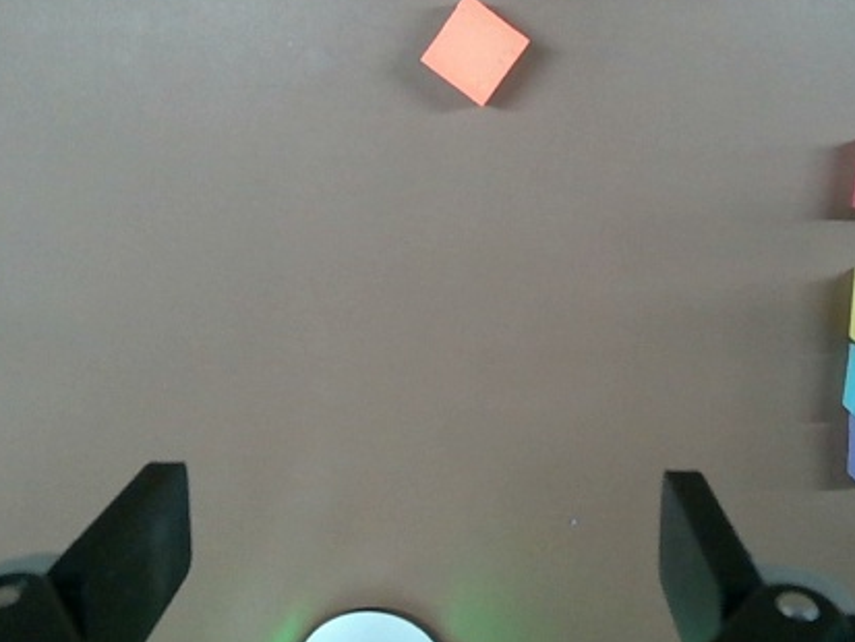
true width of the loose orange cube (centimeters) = 6.3
